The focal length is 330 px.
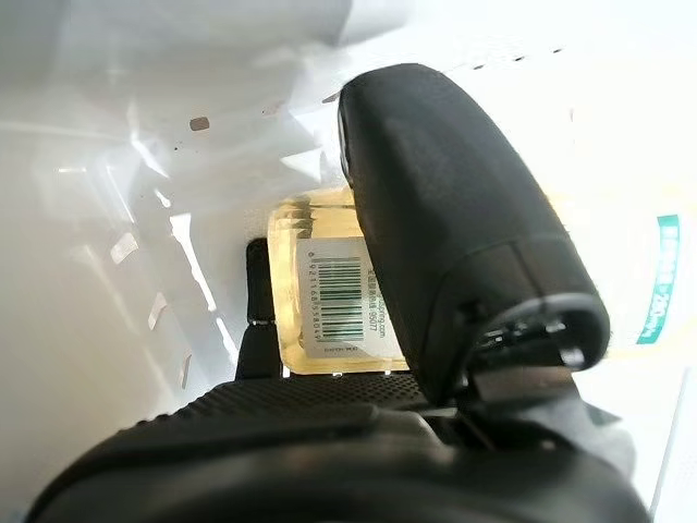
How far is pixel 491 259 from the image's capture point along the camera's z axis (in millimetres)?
44

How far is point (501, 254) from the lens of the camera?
0.045 metres

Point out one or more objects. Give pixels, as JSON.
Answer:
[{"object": "bottle", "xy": [339, 295]}]
